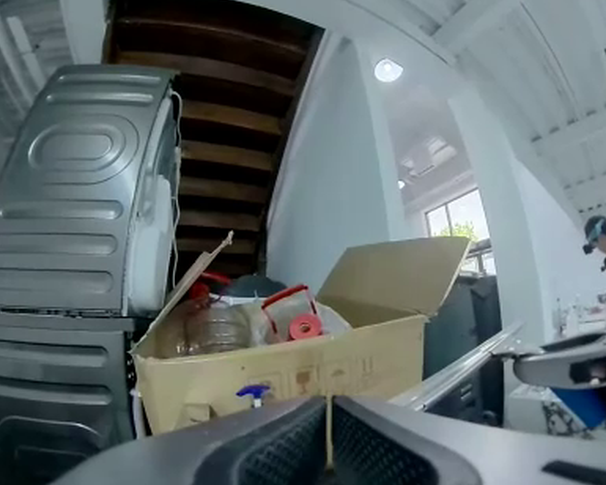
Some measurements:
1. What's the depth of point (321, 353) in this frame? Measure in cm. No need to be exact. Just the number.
35
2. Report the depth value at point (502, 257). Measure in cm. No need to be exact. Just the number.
106
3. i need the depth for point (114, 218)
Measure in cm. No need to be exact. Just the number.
54
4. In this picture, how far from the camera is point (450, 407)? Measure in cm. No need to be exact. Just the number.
79
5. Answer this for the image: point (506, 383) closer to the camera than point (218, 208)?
yep
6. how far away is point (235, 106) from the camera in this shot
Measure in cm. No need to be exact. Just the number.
155
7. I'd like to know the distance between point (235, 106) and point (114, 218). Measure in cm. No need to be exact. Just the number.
134
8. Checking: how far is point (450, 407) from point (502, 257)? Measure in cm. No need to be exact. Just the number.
85
